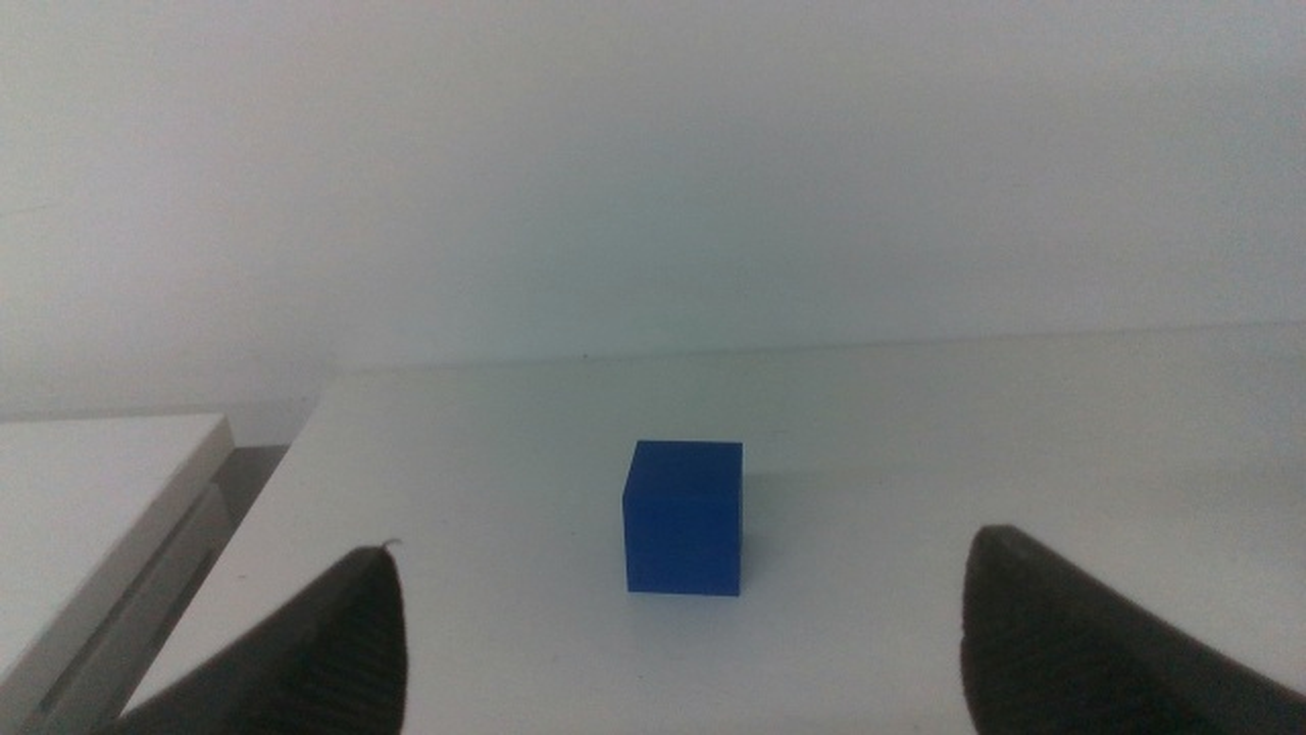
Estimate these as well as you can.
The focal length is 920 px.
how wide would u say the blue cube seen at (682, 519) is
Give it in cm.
about 5.0 centimetres

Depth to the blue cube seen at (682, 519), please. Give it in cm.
about 39.6 centimetres

